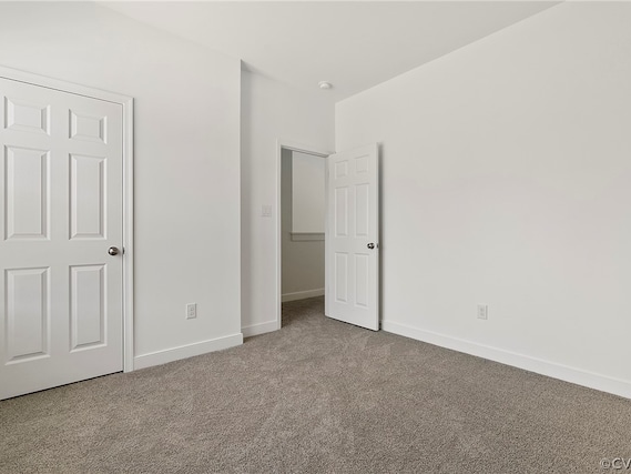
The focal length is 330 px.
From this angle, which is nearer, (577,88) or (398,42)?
(577,88)

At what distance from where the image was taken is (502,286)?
2621 mm

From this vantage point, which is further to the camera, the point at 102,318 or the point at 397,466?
the point at 102,318

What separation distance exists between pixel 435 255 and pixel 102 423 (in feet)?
9.05

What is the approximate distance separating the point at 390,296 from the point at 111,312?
8.34 feet

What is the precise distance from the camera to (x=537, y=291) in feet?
7.99

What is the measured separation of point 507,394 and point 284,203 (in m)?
3.78

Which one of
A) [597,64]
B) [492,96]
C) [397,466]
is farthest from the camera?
[492,96]

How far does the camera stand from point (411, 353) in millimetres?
2810

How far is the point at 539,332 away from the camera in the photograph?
95.7 inches

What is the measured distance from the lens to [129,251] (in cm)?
244

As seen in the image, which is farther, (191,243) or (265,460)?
(191,243)

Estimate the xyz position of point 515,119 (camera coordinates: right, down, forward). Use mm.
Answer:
(1562, -919, 2542)

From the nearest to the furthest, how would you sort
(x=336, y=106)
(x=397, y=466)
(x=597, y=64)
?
(x=397, y=466) < (x=597, y=64) < (x=336, y=106)

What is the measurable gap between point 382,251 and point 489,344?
1.35 m

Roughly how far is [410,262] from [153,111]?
2.66 metres

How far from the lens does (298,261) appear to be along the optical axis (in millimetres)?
5220

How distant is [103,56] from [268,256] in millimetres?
2145

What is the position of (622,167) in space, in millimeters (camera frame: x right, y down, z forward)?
(1968, -447, 2077)

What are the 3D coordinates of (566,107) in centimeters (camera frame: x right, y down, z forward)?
(177, -92, 230)

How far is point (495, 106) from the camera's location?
266 cm

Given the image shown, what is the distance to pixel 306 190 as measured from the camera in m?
5.42

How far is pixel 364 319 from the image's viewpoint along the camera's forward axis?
356cm
